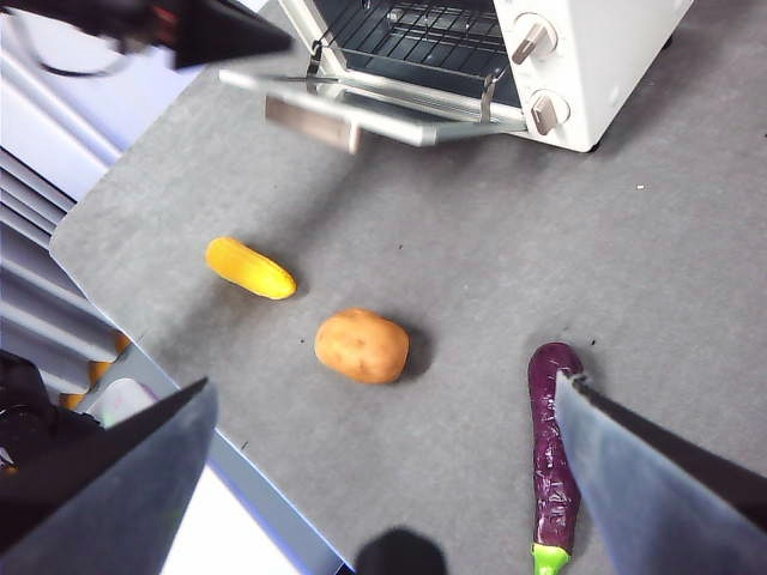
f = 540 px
The span of the yellow corn cob from edge to edge is 4.1 centimeters.
Along the camera's viewing axis, the eggplant is 37.0 centimeters out.
Measured from the camera, the yellow corn cob is 57.7 centimeters away.
